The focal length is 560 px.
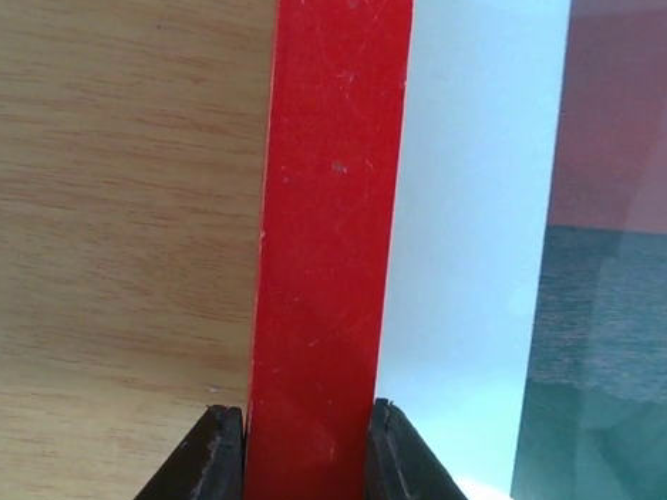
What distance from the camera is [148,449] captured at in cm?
12.4

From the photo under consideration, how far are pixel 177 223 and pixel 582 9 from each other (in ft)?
0.339

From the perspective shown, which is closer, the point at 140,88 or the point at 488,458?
the point at 140,88

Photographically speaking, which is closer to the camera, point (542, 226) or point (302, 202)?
point (302, 202)

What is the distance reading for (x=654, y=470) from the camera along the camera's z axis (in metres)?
0.149

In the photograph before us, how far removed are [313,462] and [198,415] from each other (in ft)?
0.155

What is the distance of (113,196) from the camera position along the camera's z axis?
0.117 meters

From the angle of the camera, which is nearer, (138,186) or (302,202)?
(302,202)

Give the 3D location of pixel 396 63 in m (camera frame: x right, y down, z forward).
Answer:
(0.009, -0.027, 0.080)

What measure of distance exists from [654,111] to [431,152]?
5.6 cm

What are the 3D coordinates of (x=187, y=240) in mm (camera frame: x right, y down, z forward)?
(-32, -2, 121)

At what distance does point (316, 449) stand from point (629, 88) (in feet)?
0.360

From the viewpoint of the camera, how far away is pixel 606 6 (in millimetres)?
129

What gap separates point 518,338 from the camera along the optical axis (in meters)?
0.136

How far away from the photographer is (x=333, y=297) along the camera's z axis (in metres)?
0.083

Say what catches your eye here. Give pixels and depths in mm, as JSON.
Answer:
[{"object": "white mat", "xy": [475, 162], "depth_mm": 127}, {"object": "desk", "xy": [49, 191], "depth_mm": 115}]

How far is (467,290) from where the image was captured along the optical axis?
131 millimetres

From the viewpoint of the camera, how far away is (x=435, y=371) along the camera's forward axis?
132 mm
